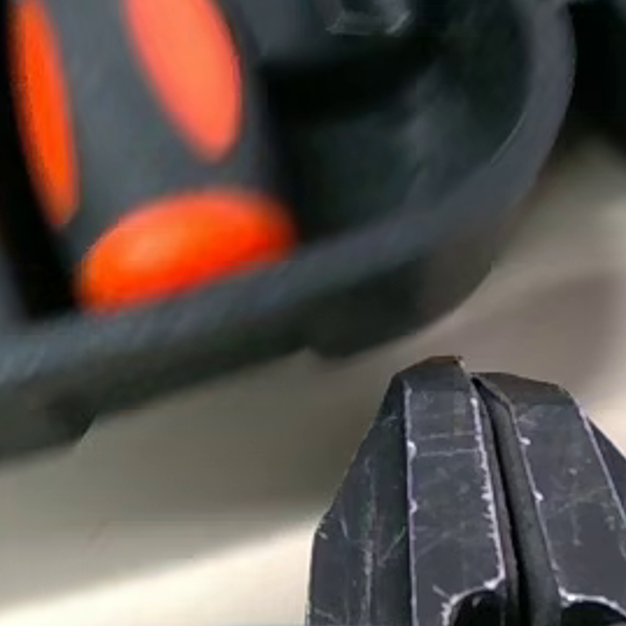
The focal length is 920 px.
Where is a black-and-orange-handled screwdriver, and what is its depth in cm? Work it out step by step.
Location: (133, 91)
Edge pixels: (12, 71), (227, 18)
Size in the image = √((227 − 12)² + (71 − 18)²) = 221 px
Actual size ≈ 2.6 cm
Depth = focal length × actual size / size in the image = 920 × 2.6 / 221 = 10.8 cm
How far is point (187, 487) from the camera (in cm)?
10.2
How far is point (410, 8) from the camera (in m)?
0.113
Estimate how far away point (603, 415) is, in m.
0.108
